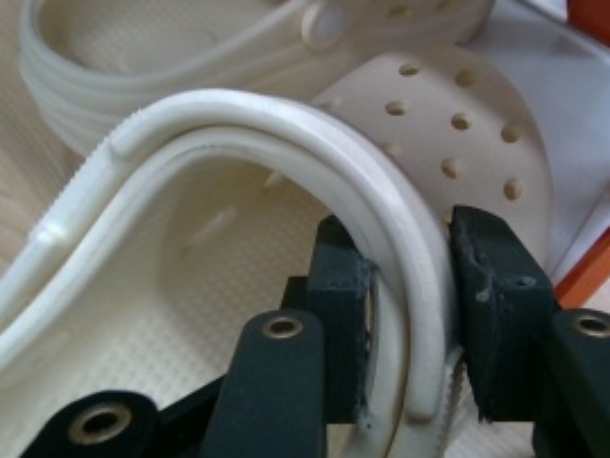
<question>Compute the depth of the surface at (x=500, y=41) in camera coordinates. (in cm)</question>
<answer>28.4 centimetres</answer>
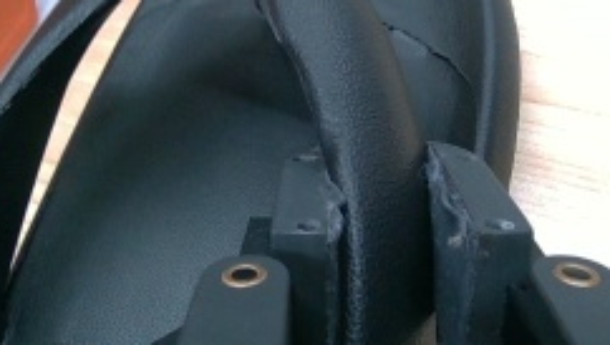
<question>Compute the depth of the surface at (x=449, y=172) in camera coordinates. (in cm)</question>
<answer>8.3 centimetres</answer>
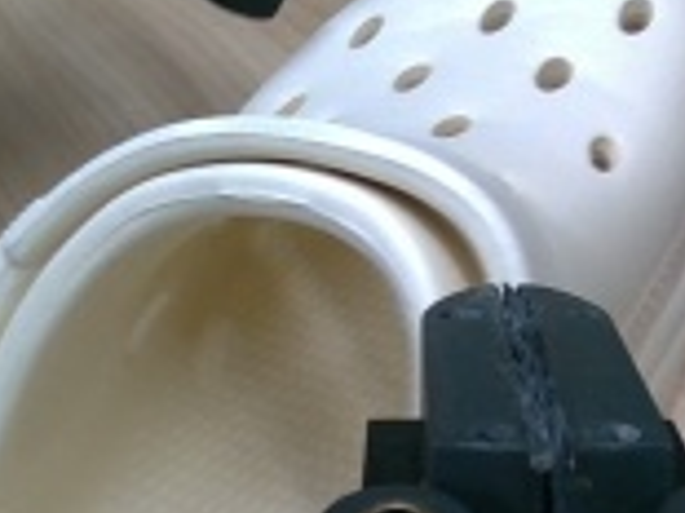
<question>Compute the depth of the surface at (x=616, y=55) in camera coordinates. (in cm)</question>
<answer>17.5 centimetres</answer>
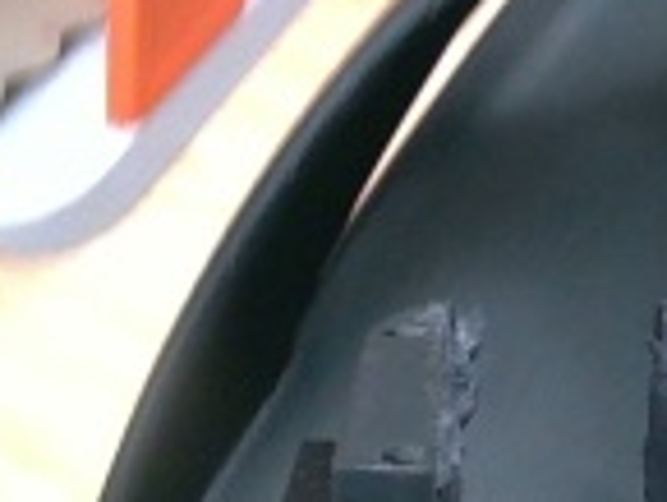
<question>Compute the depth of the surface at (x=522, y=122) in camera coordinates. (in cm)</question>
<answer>17.9 centimetres</answer>
